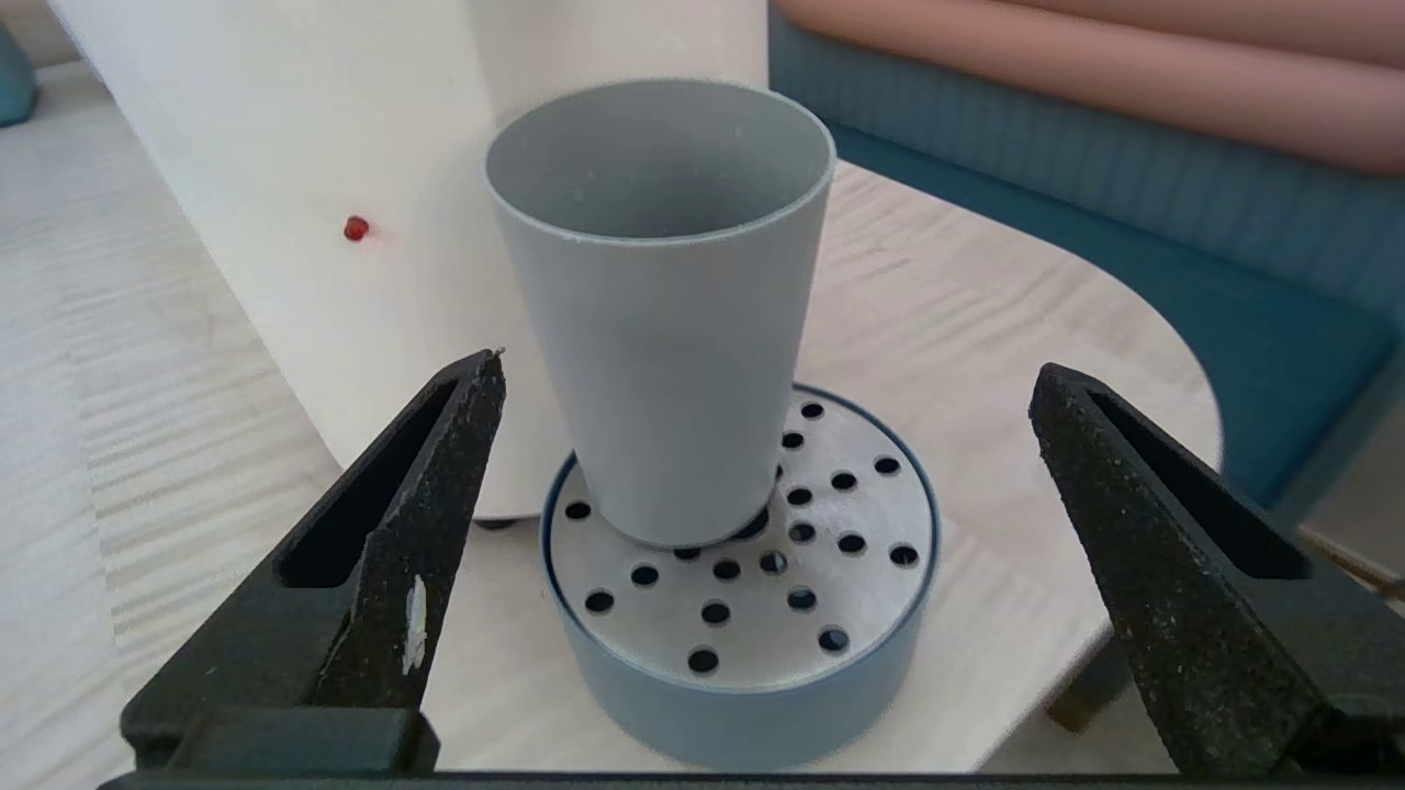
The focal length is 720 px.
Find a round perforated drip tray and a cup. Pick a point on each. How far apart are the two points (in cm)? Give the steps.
Round perforated drip tray: pixel (743, 634), depth ≈ 19.6 cm
Cup: pixel (661, 177), depth ≈ 19.3 cm
Gap in the image plane ≈ 12.6 cm
Depth gap = 19.6 − 19.3 = 0.3 cm
Total distance = √(gap in the image plane² + depth gap²) = √(12.6² + 0.3²) = 12.6 cm
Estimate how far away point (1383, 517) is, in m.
0.968
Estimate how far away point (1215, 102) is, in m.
0.830
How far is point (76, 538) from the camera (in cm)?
30.0
